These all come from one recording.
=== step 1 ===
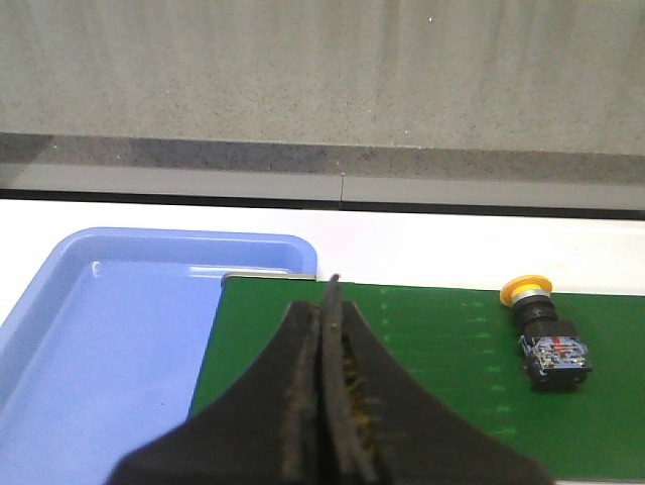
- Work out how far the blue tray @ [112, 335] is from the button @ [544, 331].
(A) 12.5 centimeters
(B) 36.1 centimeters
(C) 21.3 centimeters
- (B) 36.1 centimeters
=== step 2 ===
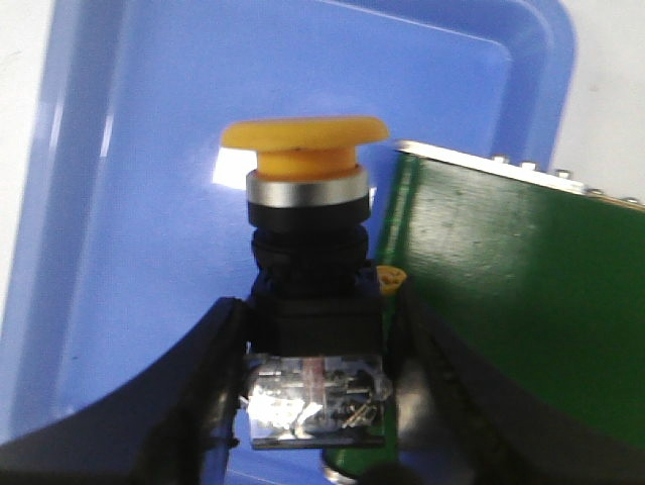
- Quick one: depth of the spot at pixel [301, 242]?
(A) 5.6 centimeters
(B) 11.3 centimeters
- (B) 11.3 centimeters
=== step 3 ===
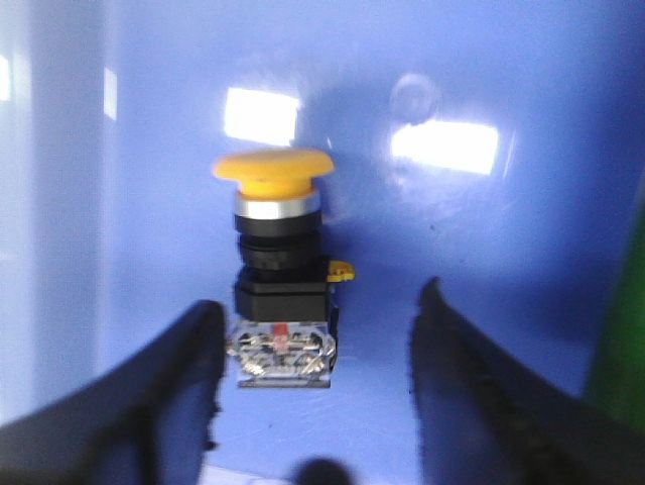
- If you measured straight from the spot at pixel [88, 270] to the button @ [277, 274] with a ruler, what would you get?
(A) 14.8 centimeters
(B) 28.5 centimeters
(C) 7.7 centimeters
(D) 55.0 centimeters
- (C) 7.7 centimeters
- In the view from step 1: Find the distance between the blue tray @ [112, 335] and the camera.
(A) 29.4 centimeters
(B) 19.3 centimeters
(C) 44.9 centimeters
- (C) 44.9 centimeters
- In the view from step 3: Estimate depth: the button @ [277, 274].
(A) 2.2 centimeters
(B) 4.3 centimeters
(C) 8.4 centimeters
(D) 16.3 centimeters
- (D) 16.3 centimeters
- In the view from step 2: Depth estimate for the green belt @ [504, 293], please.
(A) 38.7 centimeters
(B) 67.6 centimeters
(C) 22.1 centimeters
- (C) 22.1 centimeters
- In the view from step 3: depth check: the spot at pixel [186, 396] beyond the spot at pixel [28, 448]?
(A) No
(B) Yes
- (B) Yes
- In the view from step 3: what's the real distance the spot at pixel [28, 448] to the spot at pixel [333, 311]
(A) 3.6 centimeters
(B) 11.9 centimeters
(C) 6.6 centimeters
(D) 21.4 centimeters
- (B) 11.9 centimeters
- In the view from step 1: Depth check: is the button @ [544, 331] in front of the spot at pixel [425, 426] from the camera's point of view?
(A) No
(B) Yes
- (A) No
